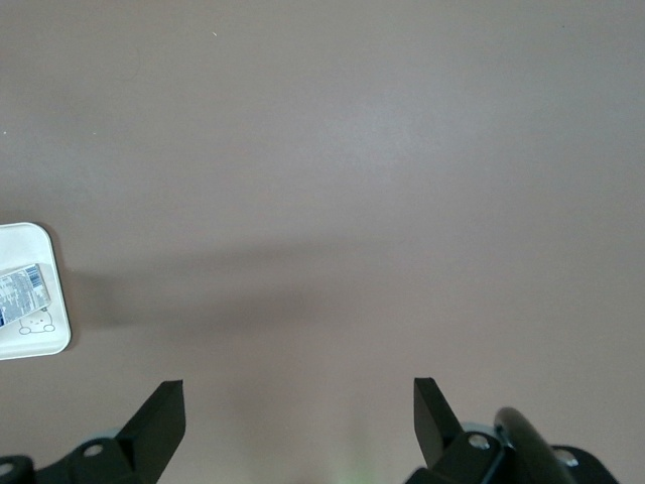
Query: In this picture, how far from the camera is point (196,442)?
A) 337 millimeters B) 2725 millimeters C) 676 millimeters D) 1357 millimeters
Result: C) 676 millimeters
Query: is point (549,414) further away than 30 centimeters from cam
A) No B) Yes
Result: B) Yes
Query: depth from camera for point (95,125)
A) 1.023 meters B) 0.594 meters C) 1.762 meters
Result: B) 0.594 meters
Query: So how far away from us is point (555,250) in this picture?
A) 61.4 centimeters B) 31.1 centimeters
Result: A) 61.4 centimeters
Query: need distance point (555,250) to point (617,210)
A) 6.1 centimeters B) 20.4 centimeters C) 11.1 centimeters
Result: C) 11.1 centimeters
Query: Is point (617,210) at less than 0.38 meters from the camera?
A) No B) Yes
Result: A) No
